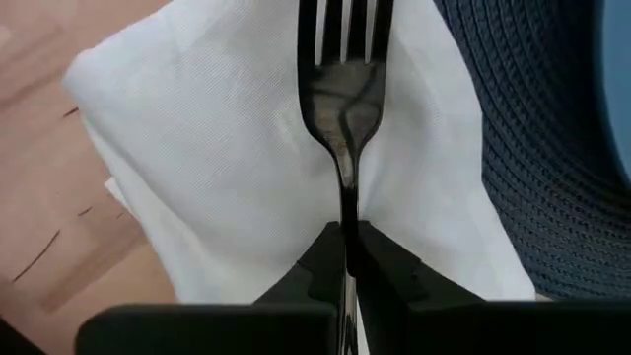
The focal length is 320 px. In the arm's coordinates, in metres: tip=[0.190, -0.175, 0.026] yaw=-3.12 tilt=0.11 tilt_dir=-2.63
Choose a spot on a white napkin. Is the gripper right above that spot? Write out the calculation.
White napkin: at (218, 148)
Going straight down, the gripper lands at: (336, 209)
Gap right in the image ≈ -0.045 m
Gap up in the image ≈ 0.026 m
Image right, in the arm's axes = (cos(yaw), sin(yaw)) = (cos(-3.12), sin(-3.12)) = (-1.000, -0.022)
Image up, in the arm's axes = (-sin(yaw), cos(yaw)) = (0.022, -1.000)
Move = gap right · image right + gap up · image up = -0.045 · (-1.000, -0.022) + 0.026 · (0.022, -1.000) = (0.046, -0.025) m
Target = tip + move = (0.190, -0.175) + (0.046, -0.025) = (0.236, -0.200) m
Length of the move = √(0.046² + (-0.025)²) = 0.052 m
Lined up (within 0.02 m)? 0.052 ≥ 0.02, so no
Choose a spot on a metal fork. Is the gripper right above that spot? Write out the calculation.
Metal fork: at (345, 90)
Going straight down, the gripper lands at: (336, 209)
Gap right in the image ≈ 0.001 m
Gap up in the image ≈ 0.048 m
Image right, in the arm's axes = (cos(yaw), sin(yaw)) = (cos(-3.12), sin(-3.12)) = (-1.000, -0.022)
Image up, in the arm's axes = (-sin(yaw), cos(yaw)) = (0.022, -1.000)
Move = gap right · image right + gap up · image up = 0.001 · (-1.000, -0.022) + 0.048 · (0.022, -1.000) = (0.000, -0.048) m
Target = tip + move = (0.190, -0.175) + (0.000, -0.048) = (0.190, -0.223) m
Length of the move = √(0.000² + (-0.048)²) = 0.048 m
Lined up (within 0.02 m)? 0.048 ≥ 0.02, so no
